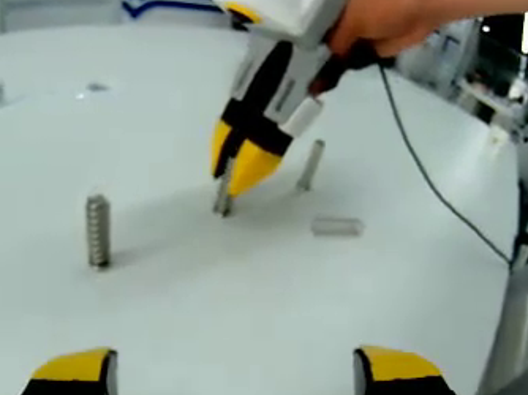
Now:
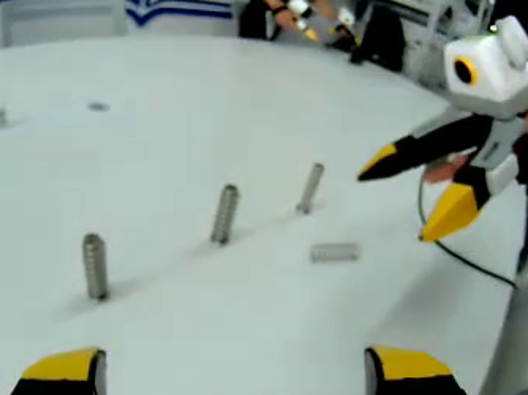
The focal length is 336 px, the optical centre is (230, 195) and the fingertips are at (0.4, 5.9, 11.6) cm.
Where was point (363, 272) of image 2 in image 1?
[365, 247]
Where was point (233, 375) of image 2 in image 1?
[240, 347]
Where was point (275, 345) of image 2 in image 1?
[281, 317]
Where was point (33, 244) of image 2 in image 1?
[32, 213]
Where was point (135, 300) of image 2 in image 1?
[138, 270]
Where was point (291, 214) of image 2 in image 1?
[293, 189]
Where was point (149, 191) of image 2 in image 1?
[150, 165]
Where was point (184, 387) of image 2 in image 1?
[191, 360]
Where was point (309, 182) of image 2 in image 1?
[310, 158]
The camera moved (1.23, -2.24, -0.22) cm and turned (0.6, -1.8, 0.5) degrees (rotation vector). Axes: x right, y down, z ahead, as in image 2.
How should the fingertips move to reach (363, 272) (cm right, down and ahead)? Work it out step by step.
Same point in image 1: (365, 247)
Lens distortion: too large to triangulate
Depth ~ 30.3 cm
Right of the camera ~ 13.0 cm
Down from the camera ~ 7.5 cm
Offset = (right, down, depth) - fingertips = (13.0, 7.5, 30.3) - (0.4, 5.9, 11.6) = (12.6, 1.6, 18.7) cm
Between the fingers? no
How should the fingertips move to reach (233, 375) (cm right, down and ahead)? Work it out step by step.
Same point in image 1: (240, 347)
Lens distortion: too large to triangulate
Depth ~ 19.9 cm
Right of the camera ~ 0.2 cm
Down from the camera ~ 11.8 cm
Offset = (right, down, depth) - fingertips = (0.2, 11.8, 19.9) - (0.4, 5.9, 11.6) = (-0.2, 5.9, 8.3) cm
Between the fingers? no
